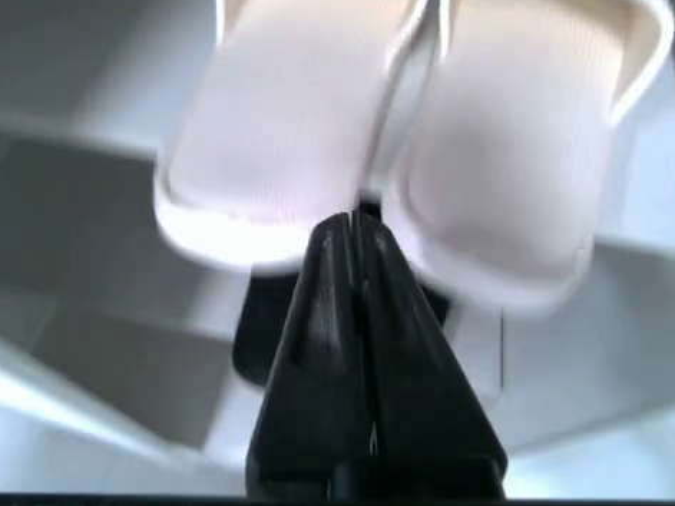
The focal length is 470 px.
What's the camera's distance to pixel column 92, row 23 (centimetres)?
The scene depth at pixel column 92, row 23 is 22.0 cm.
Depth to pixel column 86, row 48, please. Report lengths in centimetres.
In camera coordinates, pixel column 86, row 48 has a depth of 21.6 cm.
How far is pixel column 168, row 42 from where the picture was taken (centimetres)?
The camera is separated from pixel column 168, row 42 by 22.5 cm.
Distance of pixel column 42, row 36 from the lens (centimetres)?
Pixel column 42, row 36 lies at roughly 22.0 cm from the camera.
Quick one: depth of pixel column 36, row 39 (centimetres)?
The camera sees pixel column 36, row 39 at a depth of 22.1 cm.
